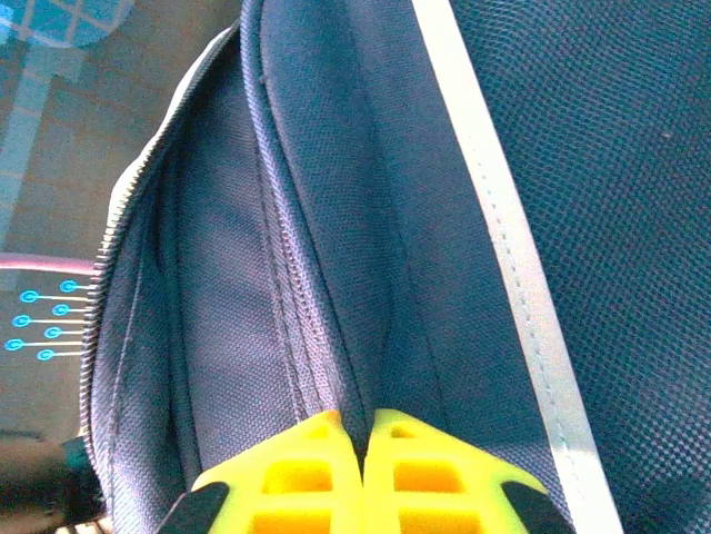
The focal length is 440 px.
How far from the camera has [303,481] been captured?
2.85 inches

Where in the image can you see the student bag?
(334, 223)

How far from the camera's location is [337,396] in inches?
3.36

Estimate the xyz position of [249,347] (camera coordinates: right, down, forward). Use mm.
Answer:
(-27, 19, 108)

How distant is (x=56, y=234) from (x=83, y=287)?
0.09m

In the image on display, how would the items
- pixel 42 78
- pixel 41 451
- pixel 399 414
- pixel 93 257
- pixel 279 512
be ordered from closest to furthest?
pixel 279 512
pixel 399 414
pixel 41 451
pixel 42 78
pixel 93 257

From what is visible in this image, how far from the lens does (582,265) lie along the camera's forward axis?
0.312ft

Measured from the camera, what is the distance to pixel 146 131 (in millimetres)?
540

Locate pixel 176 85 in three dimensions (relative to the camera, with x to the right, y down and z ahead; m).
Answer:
(-0.226, -0.232, 0.537)

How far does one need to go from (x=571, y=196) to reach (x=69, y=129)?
55.5 centimetres

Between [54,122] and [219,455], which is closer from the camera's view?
[219,455]

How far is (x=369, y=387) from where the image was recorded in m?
0.09

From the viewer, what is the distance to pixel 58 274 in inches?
21.78

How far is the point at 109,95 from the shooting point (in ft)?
1.62

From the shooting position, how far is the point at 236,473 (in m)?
0.07

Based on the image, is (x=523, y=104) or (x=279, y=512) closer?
(x=279, y=512)

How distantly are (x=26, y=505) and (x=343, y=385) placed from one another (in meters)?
0.15

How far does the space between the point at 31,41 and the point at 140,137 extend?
138mm
